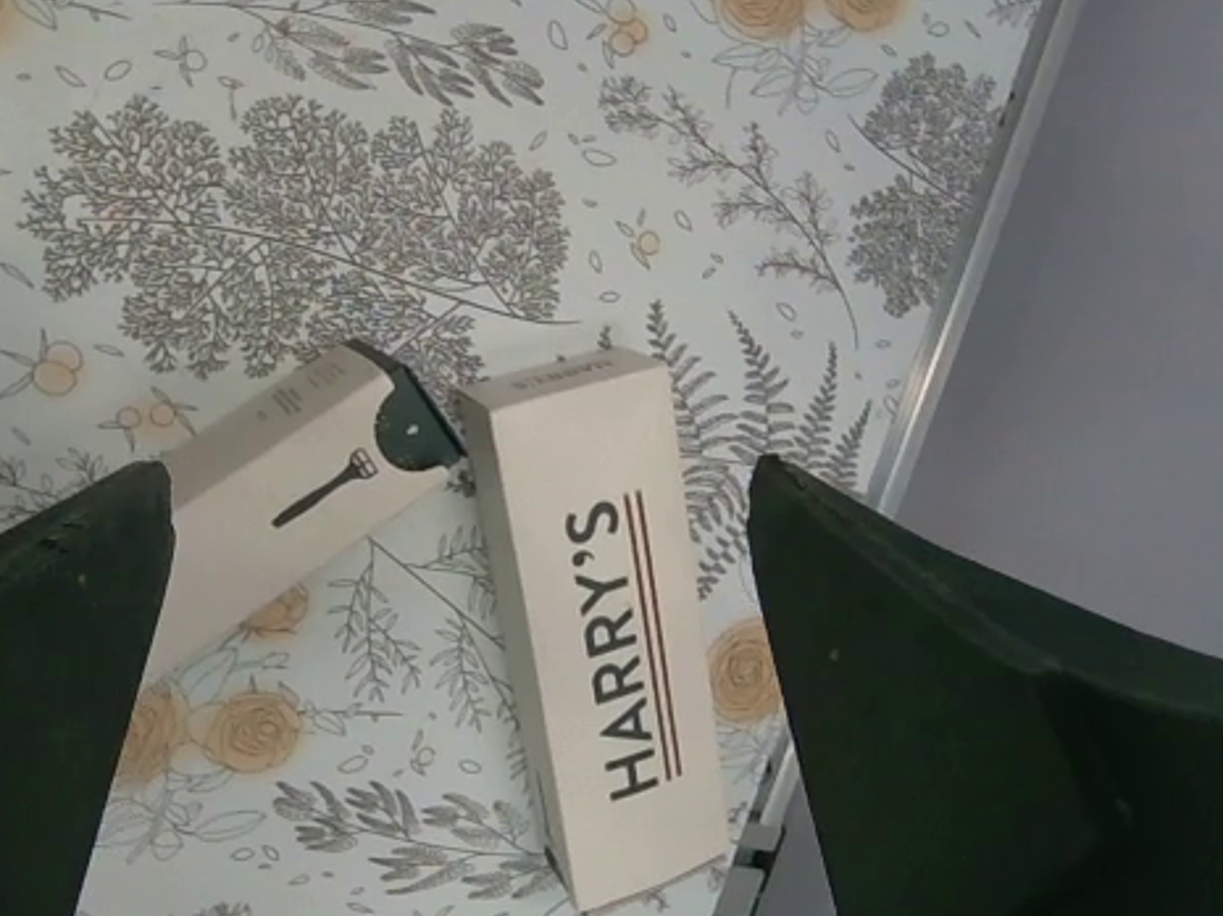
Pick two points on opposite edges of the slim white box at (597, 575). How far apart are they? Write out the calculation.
True size: about 16.8 cm
Opposite edges: (559, 365), (655, 885)
Size in pixels = sqrt((655 - 559)^2 + (885 - 365)^2) = 529 px
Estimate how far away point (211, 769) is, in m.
0.309
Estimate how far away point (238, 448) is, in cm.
25.6
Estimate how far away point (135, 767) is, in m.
0.301
